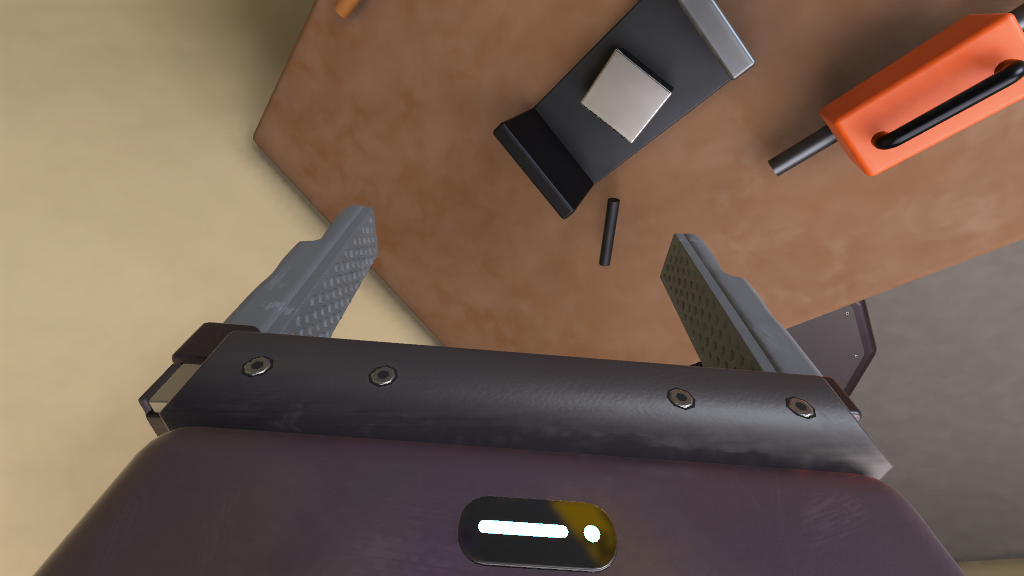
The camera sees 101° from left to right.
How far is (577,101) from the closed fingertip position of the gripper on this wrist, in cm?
30.3

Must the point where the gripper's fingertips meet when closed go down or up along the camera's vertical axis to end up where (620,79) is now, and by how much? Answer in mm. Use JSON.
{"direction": "up", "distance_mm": 160}

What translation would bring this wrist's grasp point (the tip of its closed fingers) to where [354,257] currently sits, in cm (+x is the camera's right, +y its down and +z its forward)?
(-5.6, 0.7, -2.3)

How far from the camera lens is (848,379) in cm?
98.4

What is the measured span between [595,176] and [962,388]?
4.546ft

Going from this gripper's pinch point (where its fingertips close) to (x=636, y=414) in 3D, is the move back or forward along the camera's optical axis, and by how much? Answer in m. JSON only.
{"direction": "back", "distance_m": 0.094}

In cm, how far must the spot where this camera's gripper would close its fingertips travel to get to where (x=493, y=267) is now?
39.1

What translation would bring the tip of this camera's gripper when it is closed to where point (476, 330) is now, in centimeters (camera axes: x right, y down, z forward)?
(-5.6, 7.9, 45.8)

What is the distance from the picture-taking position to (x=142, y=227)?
0.470 m

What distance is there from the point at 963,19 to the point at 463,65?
38.1 centimetres

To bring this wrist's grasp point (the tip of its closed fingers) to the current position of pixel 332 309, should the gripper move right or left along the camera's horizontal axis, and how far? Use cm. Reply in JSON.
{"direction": "left", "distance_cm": 5.6}

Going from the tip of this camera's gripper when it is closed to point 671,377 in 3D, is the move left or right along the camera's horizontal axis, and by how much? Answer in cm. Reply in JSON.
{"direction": "right", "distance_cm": 2.5}

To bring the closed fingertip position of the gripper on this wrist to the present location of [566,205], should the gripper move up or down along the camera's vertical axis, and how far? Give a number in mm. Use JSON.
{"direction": "up", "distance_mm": 56}

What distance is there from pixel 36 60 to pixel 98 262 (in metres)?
0.260

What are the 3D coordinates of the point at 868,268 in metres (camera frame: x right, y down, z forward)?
(0.330, -0.018, 0.394)

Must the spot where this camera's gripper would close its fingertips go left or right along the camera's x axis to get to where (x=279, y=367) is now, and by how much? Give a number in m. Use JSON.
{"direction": "left", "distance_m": 0.043}

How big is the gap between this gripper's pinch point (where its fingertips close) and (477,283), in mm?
417

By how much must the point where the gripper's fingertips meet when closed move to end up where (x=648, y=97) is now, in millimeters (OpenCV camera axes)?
(112, -144, 198)

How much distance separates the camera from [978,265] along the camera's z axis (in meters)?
1.001

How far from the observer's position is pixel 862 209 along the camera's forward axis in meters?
0.373
